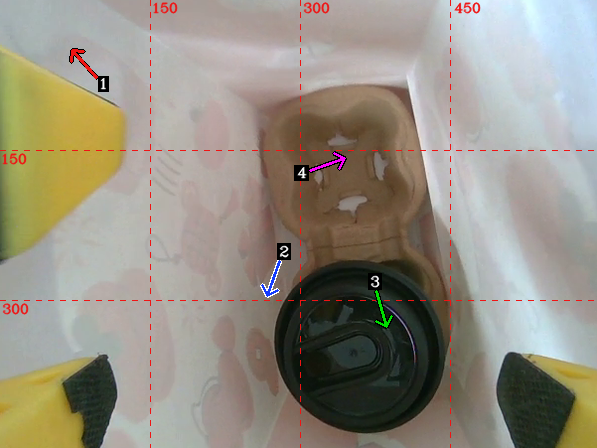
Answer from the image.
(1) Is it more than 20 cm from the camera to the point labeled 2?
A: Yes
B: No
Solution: A
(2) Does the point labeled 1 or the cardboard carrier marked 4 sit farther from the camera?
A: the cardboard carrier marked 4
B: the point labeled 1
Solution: A
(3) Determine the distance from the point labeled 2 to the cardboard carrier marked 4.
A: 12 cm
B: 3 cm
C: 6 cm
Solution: A
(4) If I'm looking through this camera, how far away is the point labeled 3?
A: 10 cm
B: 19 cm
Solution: B
